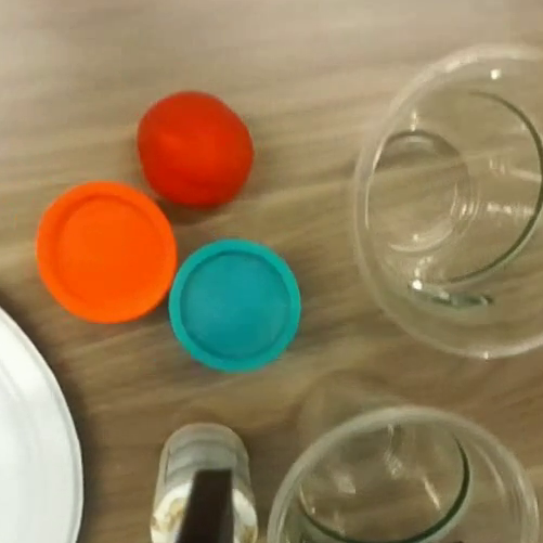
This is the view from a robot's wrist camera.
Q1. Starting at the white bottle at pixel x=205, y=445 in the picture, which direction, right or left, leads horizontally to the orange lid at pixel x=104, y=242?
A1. left

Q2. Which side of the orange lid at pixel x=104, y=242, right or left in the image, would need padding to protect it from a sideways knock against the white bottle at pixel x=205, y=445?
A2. right

